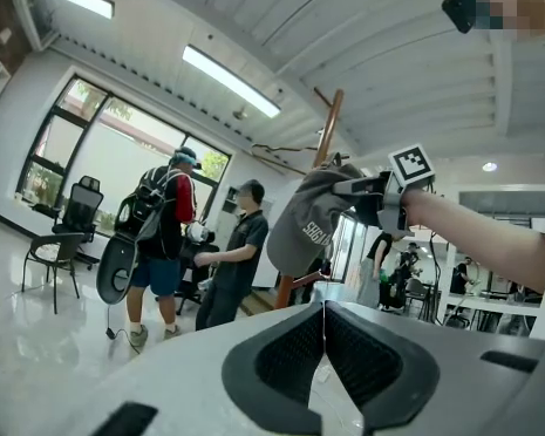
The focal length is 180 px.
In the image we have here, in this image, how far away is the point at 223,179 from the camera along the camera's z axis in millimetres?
3644

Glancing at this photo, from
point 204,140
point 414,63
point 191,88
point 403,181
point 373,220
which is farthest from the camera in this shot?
point 204,140

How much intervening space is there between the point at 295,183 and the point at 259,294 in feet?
8.94

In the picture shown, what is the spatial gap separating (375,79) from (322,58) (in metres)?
0.60

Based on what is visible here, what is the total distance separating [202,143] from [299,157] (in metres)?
2.08

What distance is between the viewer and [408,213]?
25.9cm

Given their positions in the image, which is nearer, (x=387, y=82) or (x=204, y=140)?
(x=387, y=82)

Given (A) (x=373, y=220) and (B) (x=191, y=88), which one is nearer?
(A) (x=373, y=220)

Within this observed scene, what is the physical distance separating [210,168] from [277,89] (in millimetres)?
2198

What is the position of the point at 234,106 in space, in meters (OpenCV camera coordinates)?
(-0.687, -1.826, 2.698)

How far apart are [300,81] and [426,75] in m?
1.38

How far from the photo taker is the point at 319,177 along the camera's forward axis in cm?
36.9

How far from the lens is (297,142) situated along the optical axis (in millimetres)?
3136

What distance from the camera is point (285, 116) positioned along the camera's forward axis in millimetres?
2561

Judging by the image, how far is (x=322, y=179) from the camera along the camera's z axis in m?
0.37

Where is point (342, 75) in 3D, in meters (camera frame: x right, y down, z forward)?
(0.677, -1.560, 1.497)

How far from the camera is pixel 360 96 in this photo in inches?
65.66

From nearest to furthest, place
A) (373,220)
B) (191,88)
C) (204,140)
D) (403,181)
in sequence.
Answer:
(403,181)
(373,220)
(191,88)
(204,140)

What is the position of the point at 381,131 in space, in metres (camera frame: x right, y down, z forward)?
(1.499, -1.258, 2.050)

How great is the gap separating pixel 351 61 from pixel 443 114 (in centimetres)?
125.9

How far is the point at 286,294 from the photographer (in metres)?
0.47

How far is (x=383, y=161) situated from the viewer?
2306mm
